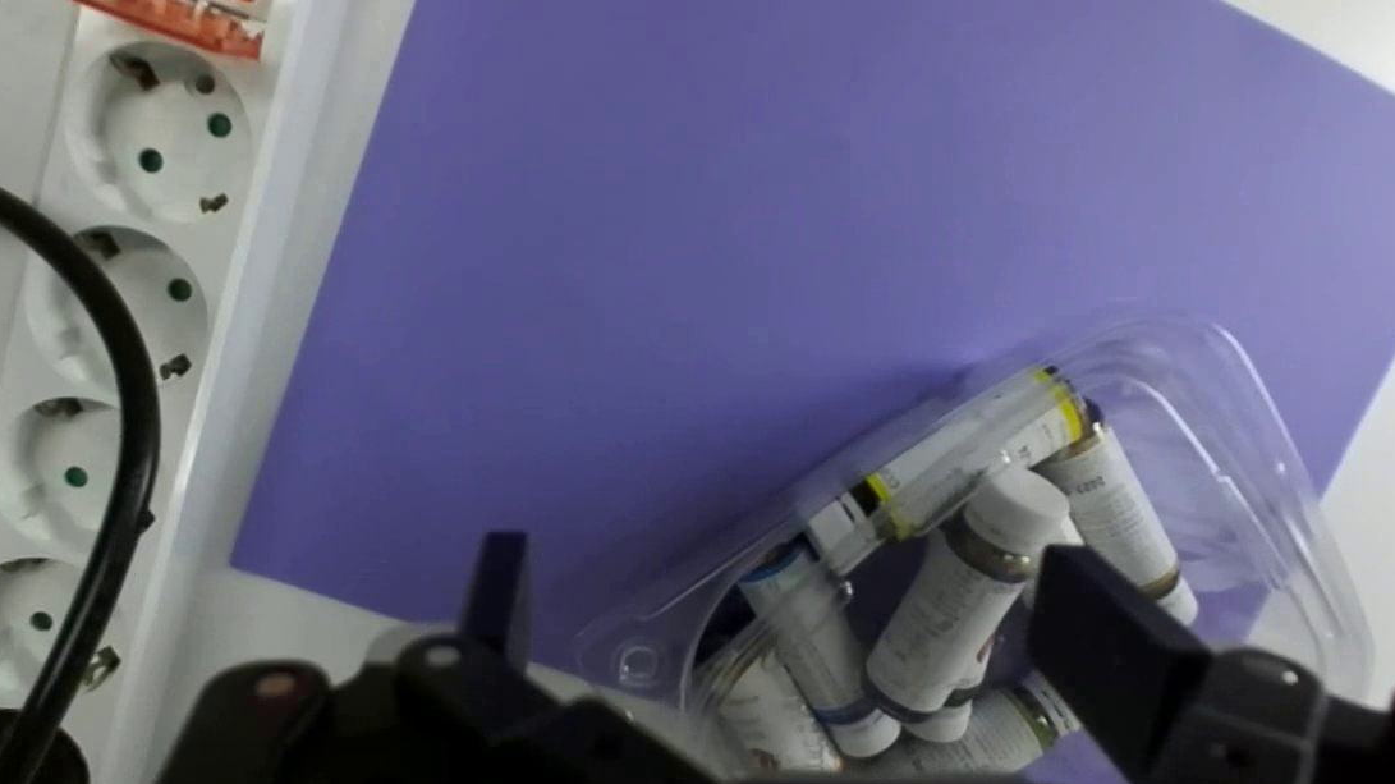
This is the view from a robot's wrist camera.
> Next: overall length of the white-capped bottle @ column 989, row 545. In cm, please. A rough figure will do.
~8 centimetres
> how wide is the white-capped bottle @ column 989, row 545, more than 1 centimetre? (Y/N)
Y
